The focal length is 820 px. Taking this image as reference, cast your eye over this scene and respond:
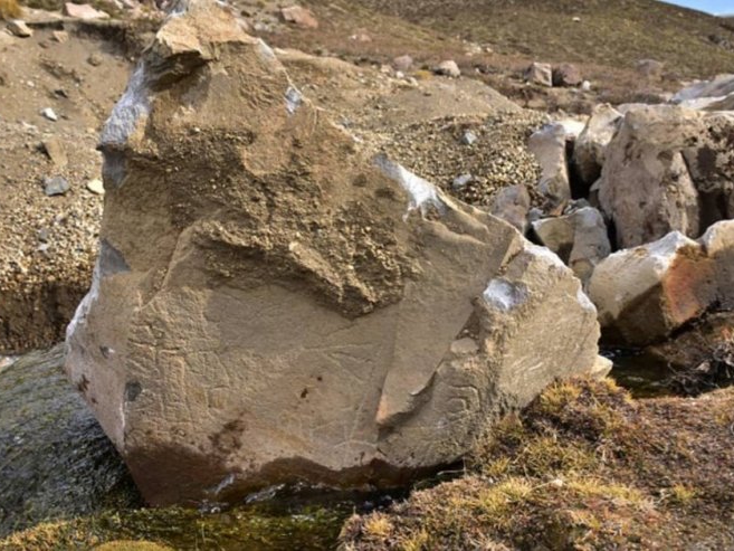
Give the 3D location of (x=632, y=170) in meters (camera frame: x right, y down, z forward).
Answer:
(4.69, -1.86, 14.69)

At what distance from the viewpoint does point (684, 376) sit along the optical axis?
1074 centimetres

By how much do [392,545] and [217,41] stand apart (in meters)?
5.04

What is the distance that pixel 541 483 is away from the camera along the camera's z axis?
7697 mm

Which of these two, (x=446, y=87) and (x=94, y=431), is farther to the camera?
(x=446, y=87)

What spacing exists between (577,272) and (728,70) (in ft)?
144

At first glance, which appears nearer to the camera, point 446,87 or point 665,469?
point 665,469

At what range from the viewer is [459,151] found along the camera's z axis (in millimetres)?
20862

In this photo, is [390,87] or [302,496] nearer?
[302,496]

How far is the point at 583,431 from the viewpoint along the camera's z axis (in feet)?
28.0

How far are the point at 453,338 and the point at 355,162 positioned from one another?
6.93ft

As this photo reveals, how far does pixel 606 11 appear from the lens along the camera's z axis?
218ft

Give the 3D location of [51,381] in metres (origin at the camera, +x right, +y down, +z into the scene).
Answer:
(-4.70, 1.58, 12.05)

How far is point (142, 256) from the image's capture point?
27.7ft

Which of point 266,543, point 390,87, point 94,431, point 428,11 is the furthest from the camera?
point 428,11

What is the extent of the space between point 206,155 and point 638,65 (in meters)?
45.6

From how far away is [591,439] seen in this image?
8459 mm

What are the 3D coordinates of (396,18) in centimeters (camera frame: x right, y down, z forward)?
(205, -1827, 5844)

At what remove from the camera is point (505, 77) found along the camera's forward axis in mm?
36590

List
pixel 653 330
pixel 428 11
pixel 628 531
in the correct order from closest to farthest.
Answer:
1. pixel 628 531
2. pixel 653 330
3. pixel 428 11

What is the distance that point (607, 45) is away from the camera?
5576 centimetres

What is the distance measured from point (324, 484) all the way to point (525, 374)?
2479mm

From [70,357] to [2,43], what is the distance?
70.7ft
